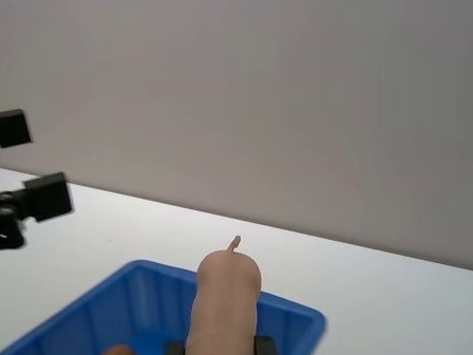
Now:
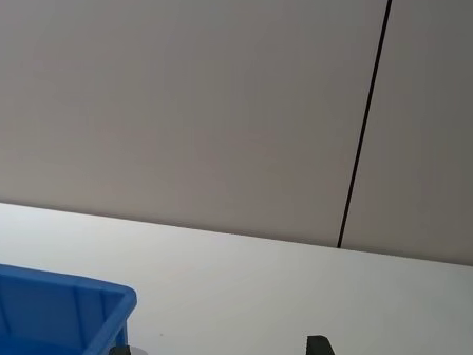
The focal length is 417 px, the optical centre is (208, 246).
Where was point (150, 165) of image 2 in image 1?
[326, 175]
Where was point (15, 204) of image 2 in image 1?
[184, 207]
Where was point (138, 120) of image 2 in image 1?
[320, 128]
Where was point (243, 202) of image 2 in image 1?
[433, 222]
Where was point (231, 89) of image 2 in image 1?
[436, 93]
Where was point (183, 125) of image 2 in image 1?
[370, 133]
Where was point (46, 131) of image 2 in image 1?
[223, 137]
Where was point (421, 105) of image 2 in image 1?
out of view
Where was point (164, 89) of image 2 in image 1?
[353, 94]
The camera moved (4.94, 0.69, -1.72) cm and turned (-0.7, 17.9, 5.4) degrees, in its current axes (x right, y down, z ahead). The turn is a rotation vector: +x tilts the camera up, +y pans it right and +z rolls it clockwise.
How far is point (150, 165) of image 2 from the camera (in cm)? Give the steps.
Same point in image 1: (326, 175)
Lens distortion: small
Corrected for the turn = (326, 175) rotated by (0.7, -17.9, -5.4) degrees = (186, 168)
Disparity in x = 186 − 150 = 36 px
Pixels from centre = 186 − 208 = -22 px
Depth = (focal length × move right − pixels from centre × move ahead) ÷ disparity = (417 × 4.94 − (-22) × (-1.72)) ÷ 36 = (2059.98 − 37.84) ÷ 36 = 2022.14 ÷ 36 = 56.2 cm
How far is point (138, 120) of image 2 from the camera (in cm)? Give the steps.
Same point in image 1: (320, 128)
Lens distortion: small
Corrected for the turn = (320, 128) rotated by (0.7, -17.9, -5.4) degrees = (176, 122)
Disparity in x = 176 − 138 = 38 px
Pixels from centre = 176 − 208 = -32 px
Depth = (focal length × move right − pixels from centre × move ahead) ÷ disparity = (417 × 4.94 − (-32) × (-1.72)) ÷ 38 = (2059.98 − 55.04) ÷ 38 = 2004.94 ÷ 38 = 52.8 cm
